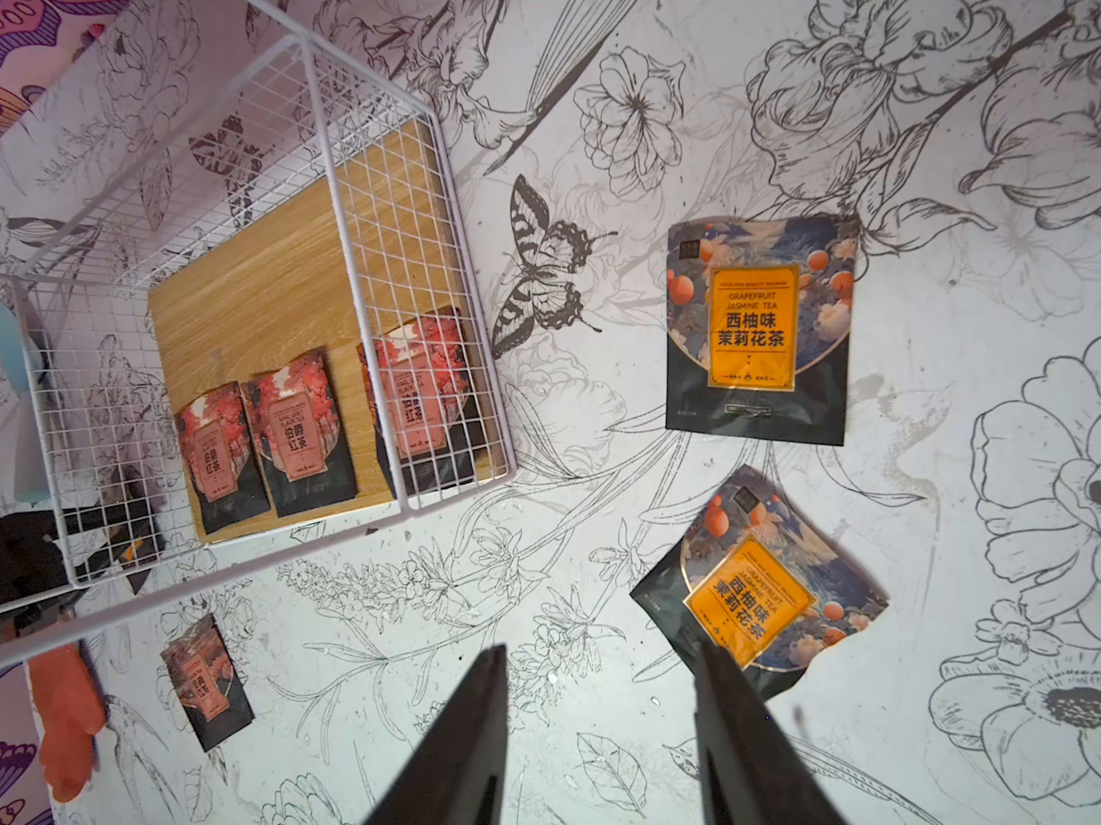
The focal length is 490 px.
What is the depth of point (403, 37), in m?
0.28
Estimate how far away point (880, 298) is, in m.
0.20
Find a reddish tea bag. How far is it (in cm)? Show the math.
Position in the image: (211, 423)
Edges: (204, 394), (236, 521)
Apparent span = √((236 − 204)² + (521 − 394)²) = 131 px
True span ≈ 8.9 cm
Depth = focal length × true span ÷ apparent span = 490 × 8.9 ÷ 131 = 33.3 cm
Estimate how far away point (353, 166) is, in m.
0.29
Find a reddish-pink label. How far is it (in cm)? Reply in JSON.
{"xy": [299, 450], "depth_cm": 32.2}
